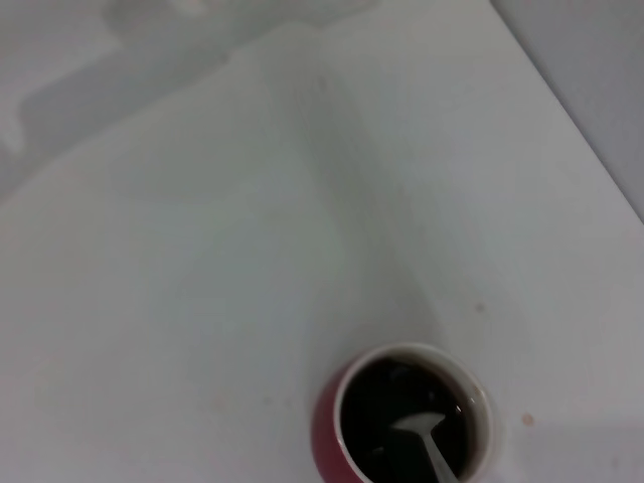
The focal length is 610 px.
the point at 616,148 distance to camera (centimetres) ... 43.7
camera range to the point at 498,285 (centimetres) ... 41.9
the point at 372,212 depth estimate (centimetres) ... 43.2
distance camera to the point at 73,194 (centimetres) ... 41.6
the point at 56,150 depth estimate (centimetres) ... 42.8
distance camera to the point at 415,312 (centimetres) ... 40.6
the point at 351,255 depth estimate (centimetres) ... 41.8
the point at 73,194 distance from the point at 415,312 (centimetres) ... 24.3
